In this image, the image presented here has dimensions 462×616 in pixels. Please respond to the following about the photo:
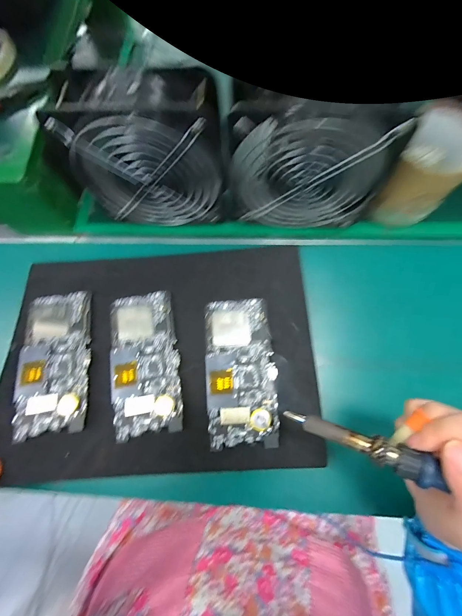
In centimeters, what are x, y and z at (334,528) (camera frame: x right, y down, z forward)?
(14.5, 31.0, 37.2)

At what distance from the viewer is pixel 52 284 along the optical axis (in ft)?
1.080

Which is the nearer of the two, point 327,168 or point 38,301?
point 327,168

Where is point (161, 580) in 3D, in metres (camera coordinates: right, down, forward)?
(-0.080, 0.314, 0.306)

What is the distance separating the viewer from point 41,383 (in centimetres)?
28.2

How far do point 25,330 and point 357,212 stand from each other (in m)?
0.401

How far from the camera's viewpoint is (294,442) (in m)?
0.275

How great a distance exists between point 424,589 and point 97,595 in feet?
1.213

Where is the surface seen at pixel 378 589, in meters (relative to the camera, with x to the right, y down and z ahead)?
(0.195, 0.373, 0.351)

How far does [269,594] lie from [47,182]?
50.6cm

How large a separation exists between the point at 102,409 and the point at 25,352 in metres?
0.110

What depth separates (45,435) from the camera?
270mm

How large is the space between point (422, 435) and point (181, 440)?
0.716ft

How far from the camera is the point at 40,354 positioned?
295mm

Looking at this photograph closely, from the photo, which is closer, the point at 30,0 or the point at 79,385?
the point at 79,385

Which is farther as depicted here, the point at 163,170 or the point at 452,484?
the point at 163,170

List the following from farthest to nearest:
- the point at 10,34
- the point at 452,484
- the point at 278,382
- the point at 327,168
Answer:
the point at 10,34, the point at 278,382, the point at 327,168, the point at 452,484

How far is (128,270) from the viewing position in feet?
1.093

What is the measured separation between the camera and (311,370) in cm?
29.3

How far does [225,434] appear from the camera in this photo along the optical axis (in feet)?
0.890

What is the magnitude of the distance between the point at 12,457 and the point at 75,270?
20.8cm

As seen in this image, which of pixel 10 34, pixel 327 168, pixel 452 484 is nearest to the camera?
pixel 452 484

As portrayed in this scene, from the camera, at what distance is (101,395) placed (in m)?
0.283
